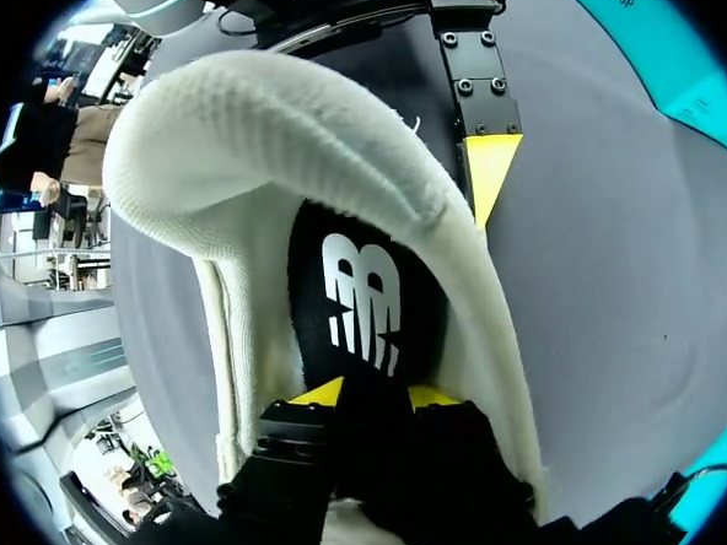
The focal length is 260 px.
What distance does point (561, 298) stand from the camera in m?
0.10

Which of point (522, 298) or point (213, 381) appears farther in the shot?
point (213, 381)

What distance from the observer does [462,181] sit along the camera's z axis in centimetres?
11.3

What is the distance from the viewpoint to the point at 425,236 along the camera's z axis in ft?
0.20

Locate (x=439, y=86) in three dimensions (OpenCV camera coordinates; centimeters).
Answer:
(4.0, -10.5, 11.2)

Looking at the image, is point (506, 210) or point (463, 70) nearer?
point (463, 70)

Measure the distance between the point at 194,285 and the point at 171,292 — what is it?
1.72 inches

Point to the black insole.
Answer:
(356, 290)

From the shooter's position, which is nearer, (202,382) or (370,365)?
(370,365)

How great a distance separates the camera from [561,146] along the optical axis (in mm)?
94

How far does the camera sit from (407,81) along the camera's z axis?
117 millimetres

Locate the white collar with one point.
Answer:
(272,143)

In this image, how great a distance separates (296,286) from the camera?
11.6 centimetres

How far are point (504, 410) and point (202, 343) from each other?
0.691 feet

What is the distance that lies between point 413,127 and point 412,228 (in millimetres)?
88

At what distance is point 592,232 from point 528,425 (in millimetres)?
103

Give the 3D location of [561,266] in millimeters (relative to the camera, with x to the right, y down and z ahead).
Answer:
(97, -4, 100)

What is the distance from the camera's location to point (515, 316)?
109mm

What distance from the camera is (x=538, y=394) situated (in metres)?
0.10
